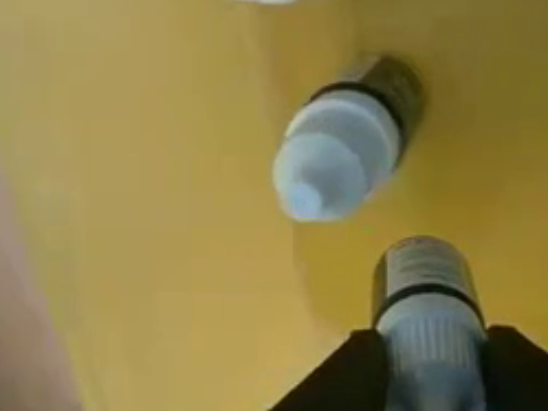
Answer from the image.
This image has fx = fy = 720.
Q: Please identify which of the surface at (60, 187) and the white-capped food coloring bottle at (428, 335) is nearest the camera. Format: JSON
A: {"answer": "white-capped food coloring bottle at (428, 335)"}
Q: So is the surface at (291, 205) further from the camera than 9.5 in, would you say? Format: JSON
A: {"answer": false}
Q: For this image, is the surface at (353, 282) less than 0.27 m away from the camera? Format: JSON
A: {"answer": true}
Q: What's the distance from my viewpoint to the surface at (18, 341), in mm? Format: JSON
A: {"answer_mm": 204}
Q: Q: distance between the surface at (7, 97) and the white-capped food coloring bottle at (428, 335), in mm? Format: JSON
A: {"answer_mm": 118}
